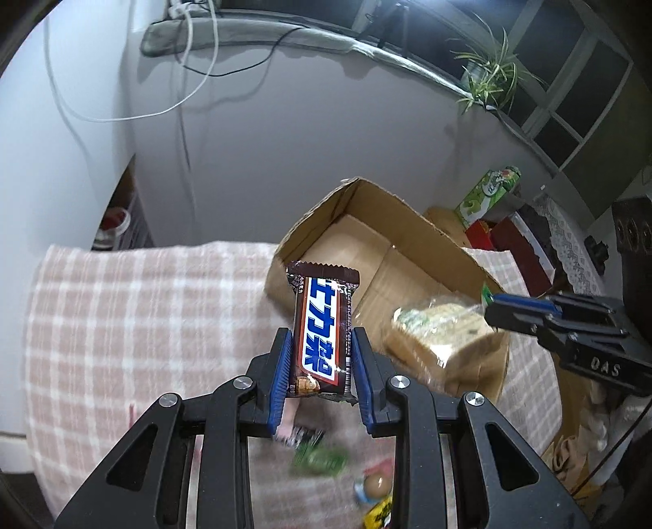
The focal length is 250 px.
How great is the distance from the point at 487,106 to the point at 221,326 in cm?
81.5

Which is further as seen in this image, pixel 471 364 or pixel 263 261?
pixel 263 261

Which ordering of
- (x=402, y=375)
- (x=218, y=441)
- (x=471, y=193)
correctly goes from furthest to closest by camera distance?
1. (x=471, y=193)
2. (x=402, y=375)
3. (x=218, y=441)

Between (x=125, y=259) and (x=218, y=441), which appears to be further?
(x=125, y=259)

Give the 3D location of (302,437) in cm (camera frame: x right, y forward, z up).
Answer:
(-1.5, 17.3, -13.8)

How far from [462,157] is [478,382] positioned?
2.363 ft

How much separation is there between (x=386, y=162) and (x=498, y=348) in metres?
0.60

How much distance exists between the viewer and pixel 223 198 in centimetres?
66.4

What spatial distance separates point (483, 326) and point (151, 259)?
33.4 cm

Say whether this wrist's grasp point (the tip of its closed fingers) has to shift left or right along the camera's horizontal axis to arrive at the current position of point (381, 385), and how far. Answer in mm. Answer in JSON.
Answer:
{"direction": "right", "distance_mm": 21}

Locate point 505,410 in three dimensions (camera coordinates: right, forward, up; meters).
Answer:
(0.257, 0.239, -0.196)

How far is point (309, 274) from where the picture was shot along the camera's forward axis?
0.14m

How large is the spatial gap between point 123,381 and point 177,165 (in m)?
0.56

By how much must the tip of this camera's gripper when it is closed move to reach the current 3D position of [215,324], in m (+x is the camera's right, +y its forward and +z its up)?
(-0.095, 0.077, -0.013)

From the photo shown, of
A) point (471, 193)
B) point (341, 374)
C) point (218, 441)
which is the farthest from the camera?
point (471, 193)

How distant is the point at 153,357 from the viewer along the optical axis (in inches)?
6.81

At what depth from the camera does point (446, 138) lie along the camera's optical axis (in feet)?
1.95

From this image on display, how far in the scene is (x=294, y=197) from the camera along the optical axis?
2.356 ft

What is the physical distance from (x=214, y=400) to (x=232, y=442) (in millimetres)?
20

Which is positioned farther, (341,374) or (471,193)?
(471,193)

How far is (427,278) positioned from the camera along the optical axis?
1.017 feet

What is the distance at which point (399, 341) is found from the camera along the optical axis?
0.672ft

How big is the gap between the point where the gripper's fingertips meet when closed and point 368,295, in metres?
0.15

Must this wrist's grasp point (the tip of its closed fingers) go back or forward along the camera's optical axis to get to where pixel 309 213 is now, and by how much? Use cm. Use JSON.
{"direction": "forward", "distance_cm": 8.7}

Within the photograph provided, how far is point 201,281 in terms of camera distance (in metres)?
0.22

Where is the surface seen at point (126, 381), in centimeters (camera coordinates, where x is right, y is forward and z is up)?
(-16.9, 15.2, -9.6)

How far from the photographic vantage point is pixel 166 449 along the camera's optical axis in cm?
4.4
